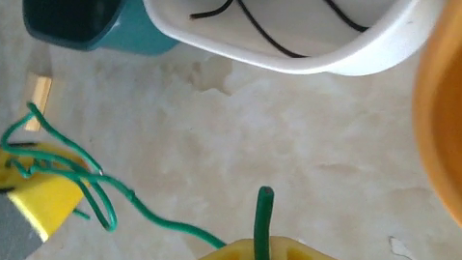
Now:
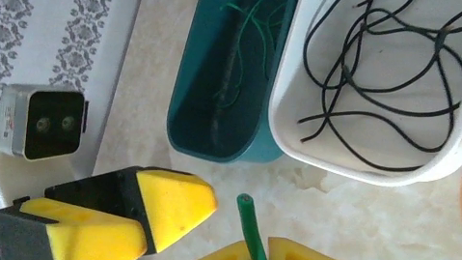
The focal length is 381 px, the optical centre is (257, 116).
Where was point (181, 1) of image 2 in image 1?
out of view
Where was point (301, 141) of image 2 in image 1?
[191, 17]
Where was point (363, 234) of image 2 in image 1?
[272, 151]
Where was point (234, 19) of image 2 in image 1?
out of view
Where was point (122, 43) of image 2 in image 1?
out of view
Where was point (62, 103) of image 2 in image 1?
out of view
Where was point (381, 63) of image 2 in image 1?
out of view
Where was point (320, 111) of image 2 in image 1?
out of view
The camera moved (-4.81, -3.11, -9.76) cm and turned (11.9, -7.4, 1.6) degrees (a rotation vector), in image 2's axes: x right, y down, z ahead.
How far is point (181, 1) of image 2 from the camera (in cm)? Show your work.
In image 1: out of view, so can't triangulate
Depth ≈ 64.8 cm
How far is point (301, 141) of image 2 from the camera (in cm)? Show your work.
In image 1: (191, 17)
Lens distortion: small
Corrected for the turn = (191, 17) rotated by (-11.9, 7.4, -1.6) degrees = (241, 100)
Shift in x = 241 - 301 = -60 px
Pixels from centre = 241 - 257 = -16 px
Depth = (focal length * move right - pixels from centre * move ahead) / shift = (381 * (-4.81) - (-16) * (-9.76)) / (-60) = (-1832.61 - 156.16) / (-60) = -1988.77 / (-60) = 33.1 cm
